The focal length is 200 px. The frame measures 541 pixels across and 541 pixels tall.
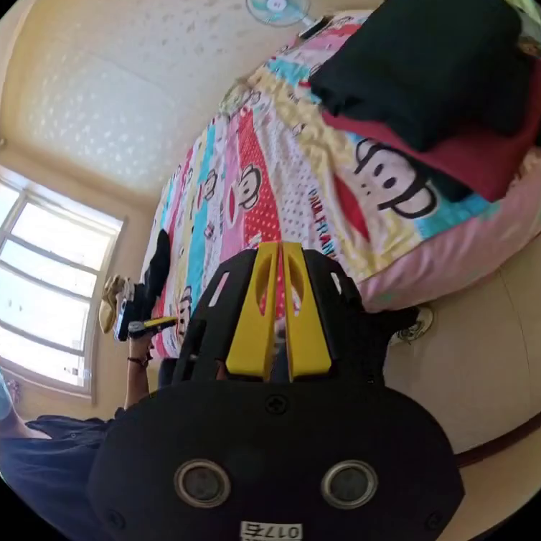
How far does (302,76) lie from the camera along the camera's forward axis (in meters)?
0.499

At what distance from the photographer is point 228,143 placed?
749mm

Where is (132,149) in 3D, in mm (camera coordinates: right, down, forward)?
(-1158, -962, 1247)

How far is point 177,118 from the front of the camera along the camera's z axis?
43.63 inches

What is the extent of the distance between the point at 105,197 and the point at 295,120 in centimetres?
201.0

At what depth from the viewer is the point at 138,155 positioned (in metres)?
1.305

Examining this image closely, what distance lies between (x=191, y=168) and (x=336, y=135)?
3.351ft

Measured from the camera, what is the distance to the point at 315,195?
1.110 feet

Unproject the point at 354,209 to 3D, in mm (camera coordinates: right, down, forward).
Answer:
(125, -89, 275)

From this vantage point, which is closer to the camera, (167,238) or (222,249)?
(222,249)

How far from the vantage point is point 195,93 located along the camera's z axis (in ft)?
3.201

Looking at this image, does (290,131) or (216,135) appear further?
(216,135)

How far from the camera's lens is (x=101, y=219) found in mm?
1499

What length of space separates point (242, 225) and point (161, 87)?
1347mm

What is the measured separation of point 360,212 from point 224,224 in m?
0.391

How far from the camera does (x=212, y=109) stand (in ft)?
3.606

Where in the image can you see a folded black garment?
(427, 56)

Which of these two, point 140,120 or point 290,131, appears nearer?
point 290,131
